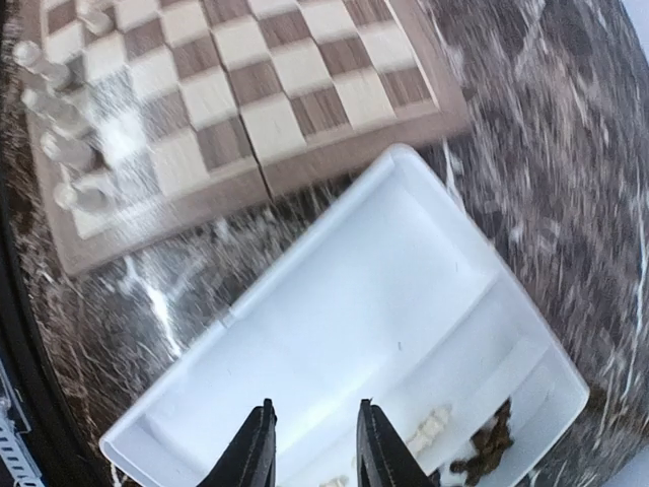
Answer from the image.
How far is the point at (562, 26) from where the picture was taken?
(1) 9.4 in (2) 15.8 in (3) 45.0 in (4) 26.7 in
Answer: 1
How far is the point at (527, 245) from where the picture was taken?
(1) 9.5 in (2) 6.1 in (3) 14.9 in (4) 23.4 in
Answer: 1
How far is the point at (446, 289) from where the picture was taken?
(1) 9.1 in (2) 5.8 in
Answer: 1
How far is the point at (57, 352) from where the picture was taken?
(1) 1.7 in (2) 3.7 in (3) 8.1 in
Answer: 3
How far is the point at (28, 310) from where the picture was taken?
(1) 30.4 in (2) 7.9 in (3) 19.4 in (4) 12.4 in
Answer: 2
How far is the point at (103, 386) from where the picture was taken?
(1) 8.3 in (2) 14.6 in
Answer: 1
